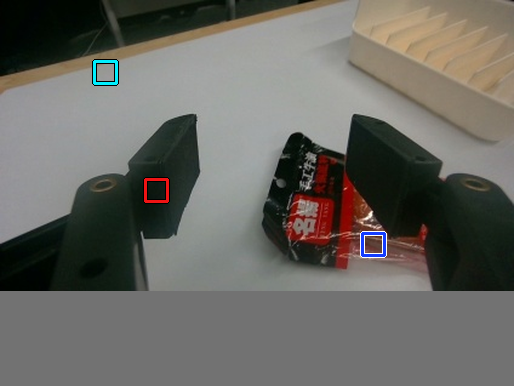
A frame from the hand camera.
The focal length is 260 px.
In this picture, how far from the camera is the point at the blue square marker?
19.2 centimeters
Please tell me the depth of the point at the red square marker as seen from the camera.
7.5 centimeters
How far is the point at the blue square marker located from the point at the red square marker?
17.4 centimeters
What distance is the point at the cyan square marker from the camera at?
35.4 centimeters
